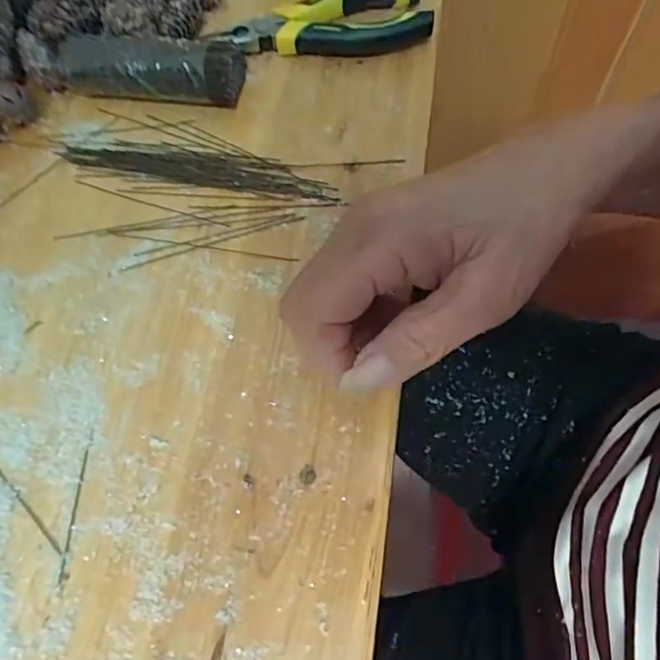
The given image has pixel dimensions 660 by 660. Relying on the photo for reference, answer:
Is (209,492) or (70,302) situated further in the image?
(70,302)

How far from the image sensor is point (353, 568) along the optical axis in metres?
0.215

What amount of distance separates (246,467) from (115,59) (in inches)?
9.95

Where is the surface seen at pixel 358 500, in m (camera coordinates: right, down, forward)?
(0.012, 0.072, 0.226)

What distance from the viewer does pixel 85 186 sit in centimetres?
30.6

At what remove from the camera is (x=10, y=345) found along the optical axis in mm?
264

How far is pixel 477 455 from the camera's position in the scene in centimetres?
39.8

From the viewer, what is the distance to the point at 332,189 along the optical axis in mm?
294

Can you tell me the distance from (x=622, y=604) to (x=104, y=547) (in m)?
0.231

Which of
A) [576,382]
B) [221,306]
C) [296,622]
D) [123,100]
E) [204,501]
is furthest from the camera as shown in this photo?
[576,382]

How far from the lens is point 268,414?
0.798ft

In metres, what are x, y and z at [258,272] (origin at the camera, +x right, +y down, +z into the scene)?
(-0.037, -0.030, 0.275)

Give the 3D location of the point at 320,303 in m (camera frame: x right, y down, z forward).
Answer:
(-0.003, -0.009, 0.187)

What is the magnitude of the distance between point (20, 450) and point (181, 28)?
26.7 cm

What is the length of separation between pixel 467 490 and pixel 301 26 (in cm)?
35.1

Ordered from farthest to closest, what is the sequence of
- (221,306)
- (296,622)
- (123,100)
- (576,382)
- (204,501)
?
(576,382), (123,100), (221,306), (204,501), (296,622)

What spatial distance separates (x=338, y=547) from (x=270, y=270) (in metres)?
0.136

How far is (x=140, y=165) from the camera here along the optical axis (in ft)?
1.014

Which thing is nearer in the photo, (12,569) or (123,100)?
(12,569)

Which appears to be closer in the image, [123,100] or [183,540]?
[183,540]

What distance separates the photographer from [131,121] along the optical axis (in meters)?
0.325

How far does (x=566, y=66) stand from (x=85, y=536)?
658 mm

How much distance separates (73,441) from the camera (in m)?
0.242
